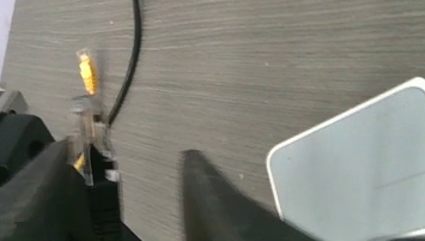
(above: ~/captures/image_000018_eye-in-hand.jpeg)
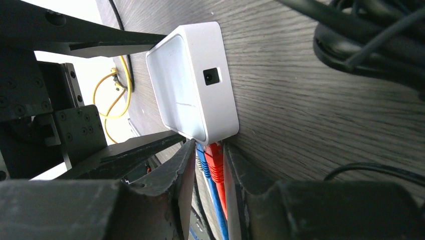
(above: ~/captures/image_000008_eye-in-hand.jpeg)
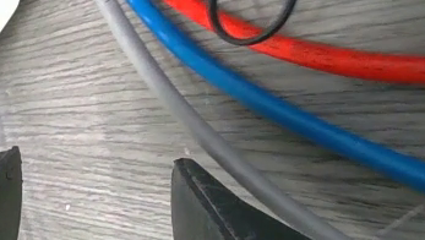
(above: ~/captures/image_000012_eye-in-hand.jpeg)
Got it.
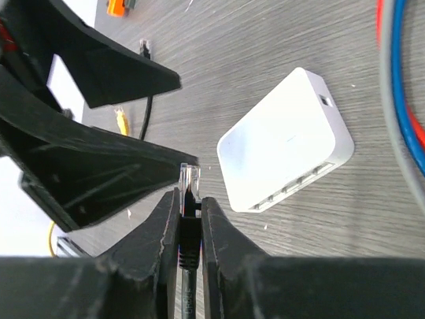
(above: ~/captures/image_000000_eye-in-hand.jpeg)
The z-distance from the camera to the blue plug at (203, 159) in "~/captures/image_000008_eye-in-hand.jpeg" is 0.16 meters.
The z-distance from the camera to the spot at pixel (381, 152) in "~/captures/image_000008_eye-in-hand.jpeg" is 0.07 meters.
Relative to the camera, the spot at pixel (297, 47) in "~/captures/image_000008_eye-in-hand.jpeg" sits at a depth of 0.08 meters.
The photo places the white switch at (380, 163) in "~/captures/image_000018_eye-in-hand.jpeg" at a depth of 0.27 meters.
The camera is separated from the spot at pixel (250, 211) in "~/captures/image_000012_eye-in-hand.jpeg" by 0.10 meters.
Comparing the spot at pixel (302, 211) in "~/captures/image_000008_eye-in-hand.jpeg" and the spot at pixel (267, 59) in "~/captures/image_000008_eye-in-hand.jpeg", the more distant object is the spot at pixel (267, 59) in "~/captures/image_000008_eye-in-hand.jpeg".
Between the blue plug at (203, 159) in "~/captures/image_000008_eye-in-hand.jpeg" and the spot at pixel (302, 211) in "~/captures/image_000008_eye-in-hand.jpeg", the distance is 0.13 meters.
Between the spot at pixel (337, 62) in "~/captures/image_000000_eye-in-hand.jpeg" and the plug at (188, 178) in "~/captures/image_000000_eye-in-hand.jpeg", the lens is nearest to the plug at (188, 178) in "~/captures/image_000000_eye-in-hand.jpeg".
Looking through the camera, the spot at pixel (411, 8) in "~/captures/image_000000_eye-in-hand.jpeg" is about 0.20 meters away.
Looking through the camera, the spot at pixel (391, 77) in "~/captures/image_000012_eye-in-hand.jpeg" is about 0.12 meters away.
